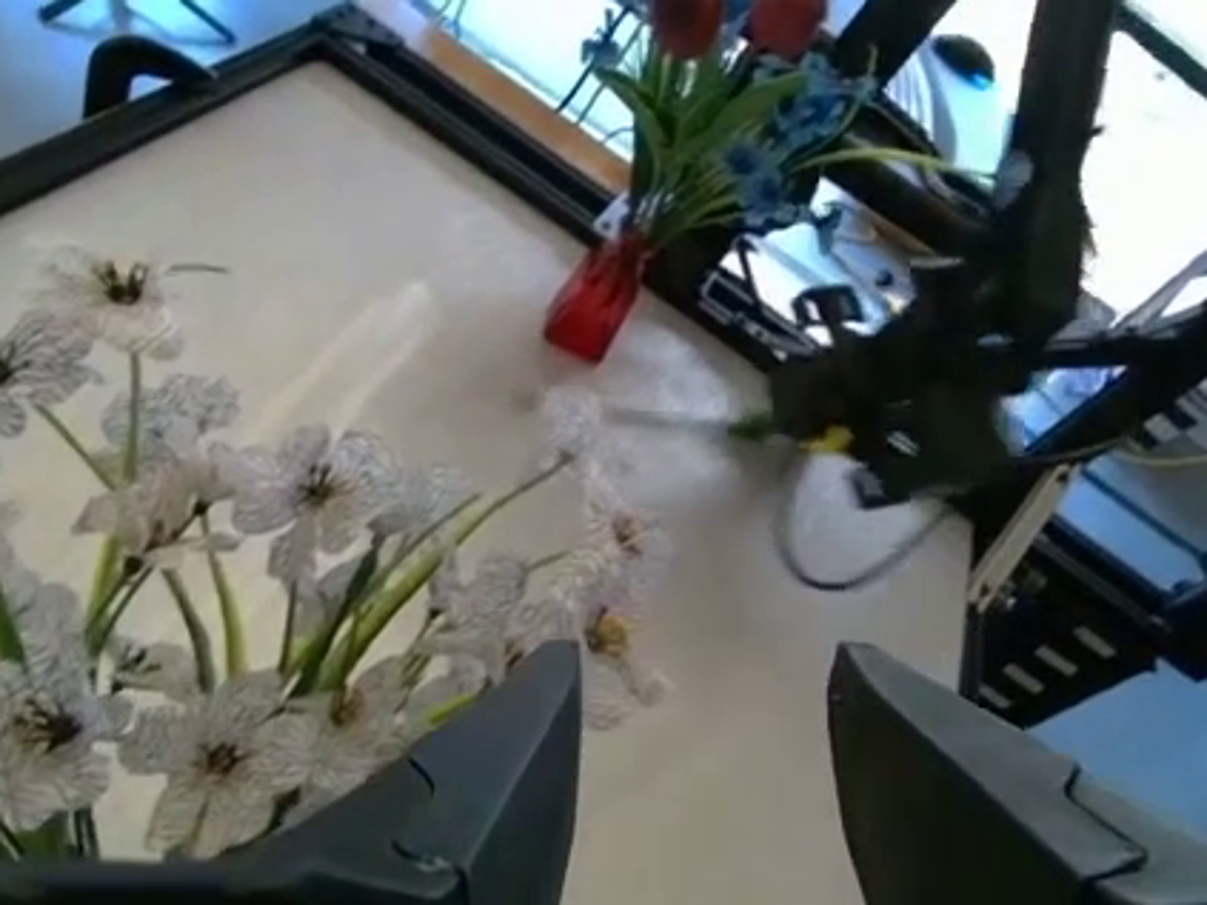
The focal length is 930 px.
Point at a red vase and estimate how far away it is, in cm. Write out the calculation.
Pixel: (594, 301)
Endpoints: (567, 349), (631, 234)
Span in the image = sqrt((631 - 567)^2 + (349 - 234)^2) = 132 px
Physical span ≈ 10.1 cm
Depth = focal length * physical span / span in the image = 930 * 10.1 / 132 = 71.2 cm
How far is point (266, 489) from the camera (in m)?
0.199
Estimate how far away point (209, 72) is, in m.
0.682
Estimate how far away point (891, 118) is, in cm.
110.8
